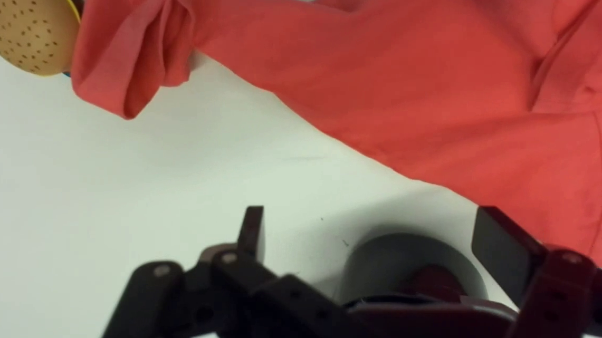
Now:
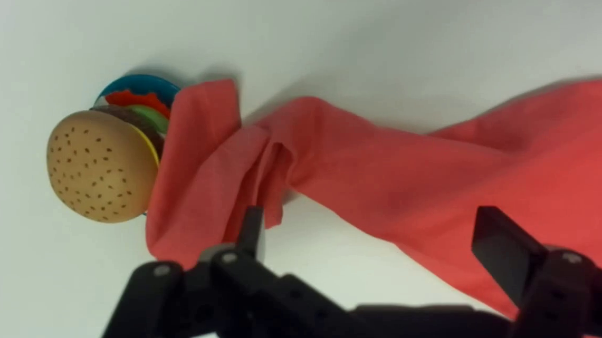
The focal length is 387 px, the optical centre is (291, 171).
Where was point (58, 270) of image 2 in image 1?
[4, 136]
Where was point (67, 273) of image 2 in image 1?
[12, 138]
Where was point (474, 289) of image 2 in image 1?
[337, 133]
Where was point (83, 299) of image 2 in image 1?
[30, 161]
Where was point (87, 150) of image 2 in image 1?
[14, 2]
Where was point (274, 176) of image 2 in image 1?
[178, 33]
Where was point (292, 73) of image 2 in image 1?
out of view
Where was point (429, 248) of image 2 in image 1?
[304, 98]
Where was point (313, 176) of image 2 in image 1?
[212, 38]
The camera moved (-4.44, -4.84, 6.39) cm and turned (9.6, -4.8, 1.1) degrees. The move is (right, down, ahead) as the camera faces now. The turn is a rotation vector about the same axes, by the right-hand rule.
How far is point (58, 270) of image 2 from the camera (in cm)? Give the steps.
In image 1: (4, 136)
Lens distortion: small
Without the rotation = (4, 136) rotated by (-9.6, 4.8, -1.1) degrees = (51, 206)
Disparity in y = 206 - 270 = -64 px
Pixels from centre = 206 - 171 = 35 px
Depth = (focal length * move down - pixels from centre * move ahead) / disparity = (387 * (-4.84) - 35 * 6.39) / (-64) = (-1873.08 - 223.65) / (-64) = -2096.73 / (-64) = 32.8 cm
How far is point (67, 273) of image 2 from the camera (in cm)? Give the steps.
In image 1: (12, 138)
Lens distortion: small
Without the rotation = (12, 138) rotated by (-9.6, 4.8, -1.1) degrees = (58, 208)
Disparity in y = 208 - 273 = -65 px
Pixels from centre = 208 - 171 = 37 px
Depth = (focal length * move down - pixels from centre * move ahead) / disparity = (387 * (-4.84) - 37 * 6.39) / (-65) = (-1873.08 - 236.43) / (-65) = -2109.51 / (-65) = 32.5 cm
